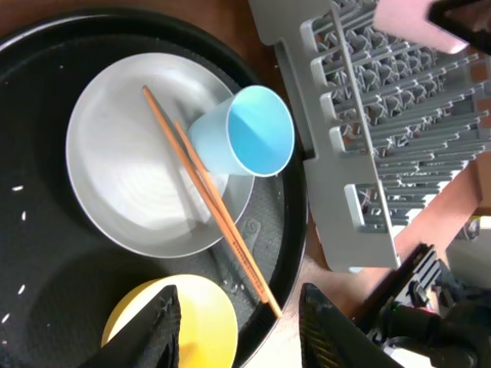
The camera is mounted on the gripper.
Taking depth into account, the plate at [140, 199] and the blue cup at [242, 136] are 4.3 in apart.
For the blue cup, the width is 3.6 in.
The depth of the blue cup is 12.2 in.
